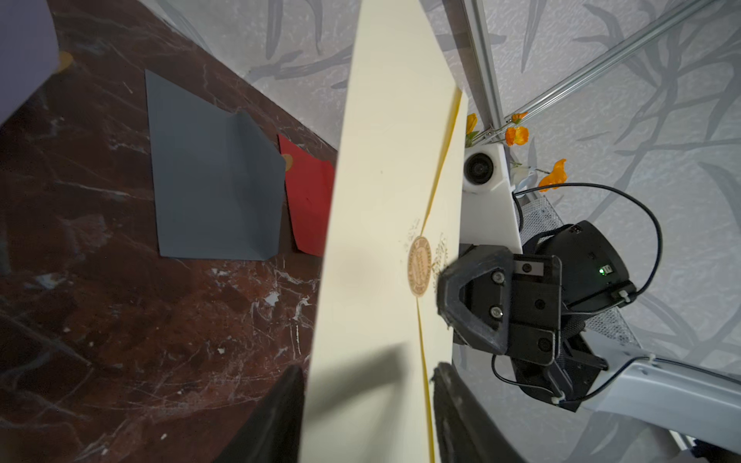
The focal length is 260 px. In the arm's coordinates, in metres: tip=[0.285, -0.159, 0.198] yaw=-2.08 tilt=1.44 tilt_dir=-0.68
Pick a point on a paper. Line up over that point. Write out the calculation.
Paper: pixel (381, 180)
Where the gripper would land: (369, 377)
Offset right in the picture ≈ -0.043 m, after correcting for the viewing angle (in raw pixels, the point is right of the landing spot)
Offset up in the picture ≈ 0.032 m
Picture right, in the arm's axes = (cos(yaw), sin(yaw)) = (cos(-2.08), sin(-2.08)) = (-0.487, -0.873)
Picture up, in the arm's axes = (-sin(yaw), cos(yaw)) = (0.873, -0.487)
Move = offset right × picture right + offset up × picture up = -0.043 × (-0.487, -0.873) + 0.032 × (0.873, -0.487) = (0.049, 0.022) m
New position = tip + move = (0.285, -0.159) + (0.049, 0.022) = (0.334, -0.137) m
Length of the move = √(0.049² + 0.022²) = 0.054 m
Already lined up (within 0.02 m)? 0.054 ≥ 0.02, so no
